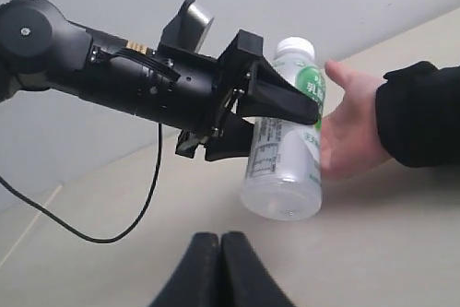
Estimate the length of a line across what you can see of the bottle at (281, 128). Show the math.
Real size ≈ 5.4 cm
Opposite edges: (254, 128), (319, 129)
Size in pixels = √((319 - 254)² + (129 - 128)²) = 65 px
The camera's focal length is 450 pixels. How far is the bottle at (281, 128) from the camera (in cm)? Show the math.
Depth = focal length × real size / size in pixels = 450 × 5.4 / 65 = 37.4 cm
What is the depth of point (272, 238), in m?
0.485
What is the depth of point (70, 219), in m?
0.892
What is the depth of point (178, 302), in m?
0.082
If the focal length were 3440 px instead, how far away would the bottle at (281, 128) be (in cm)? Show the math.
Depth = focal length × real size / size in pixels = 3440 × 5.4 / 65 = 285.8 cm
